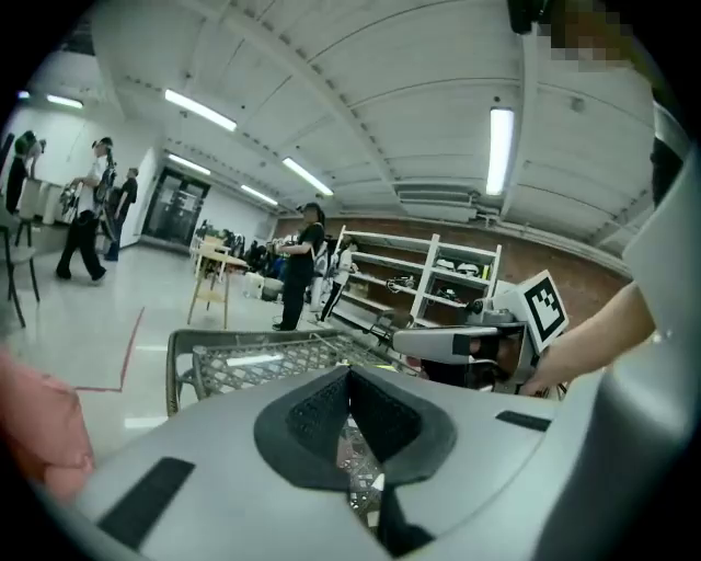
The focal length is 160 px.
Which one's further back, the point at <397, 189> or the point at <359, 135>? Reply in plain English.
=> In terms of distance to the camera, between the point at <397, 189> and the point at <359, 135> the larger belongs to the point at <397, 189>.
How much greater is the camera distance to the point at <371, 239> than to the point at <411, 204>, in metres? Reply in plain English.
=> Relative to the point at <411, 204>, the point at <371, 239> is further back by 0.48 m.
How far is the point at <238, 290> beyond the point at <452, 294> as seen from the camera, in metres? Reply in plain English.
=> Relative to the camera, the point at <238, 290> is deeper than the point at <452, 294> by 0.70 m.
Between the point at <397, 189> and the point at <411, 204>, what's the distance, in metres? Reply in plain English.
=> The segment joining the point at <397, 189> and the point at <411, 204> has a length of 0.40 m.
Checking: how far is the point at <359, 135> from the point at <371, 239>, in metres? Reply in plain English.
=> The real-world distance between the point at <359, 135> and the point at <371, 239> is approximately 1.92 m.
